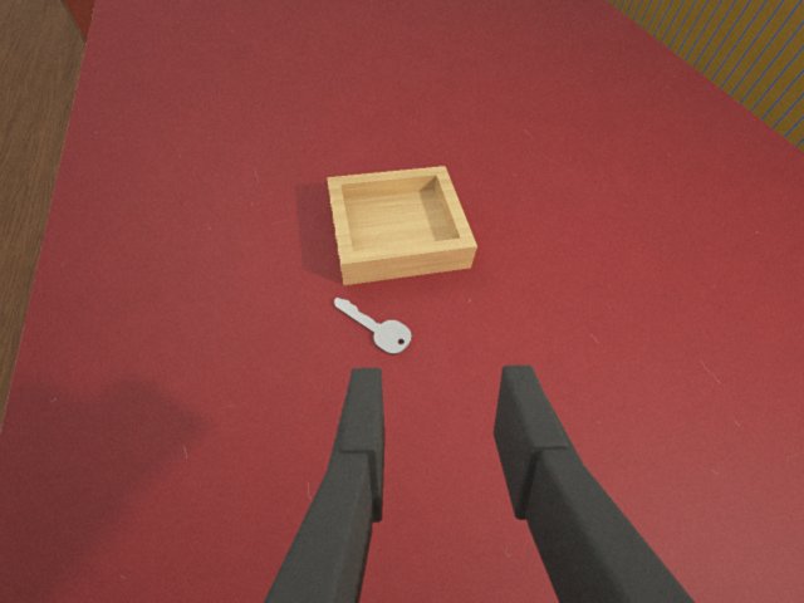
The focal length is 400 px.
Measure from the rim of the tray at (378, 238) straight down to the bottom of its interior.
1.3 centimeters
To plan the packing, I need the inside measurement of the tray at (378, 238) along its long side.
6.7 centimeters
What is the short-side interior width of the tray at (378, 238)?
5.9 centimeters
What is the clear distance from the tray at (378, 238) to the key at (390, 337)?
1.1 centimeters
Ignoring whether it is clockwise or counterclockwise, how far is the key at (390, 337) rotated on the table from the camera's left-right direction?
36°
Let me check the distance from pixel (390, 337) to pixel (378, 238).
7.1 centimeters
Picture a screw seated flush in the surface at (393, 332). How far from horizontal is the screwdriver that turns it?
89°
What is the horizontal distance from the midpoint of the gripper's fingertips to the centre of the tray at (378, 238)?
15.5 centimeters
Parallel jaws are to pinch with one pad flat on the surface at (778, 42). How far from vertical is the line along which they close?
90°
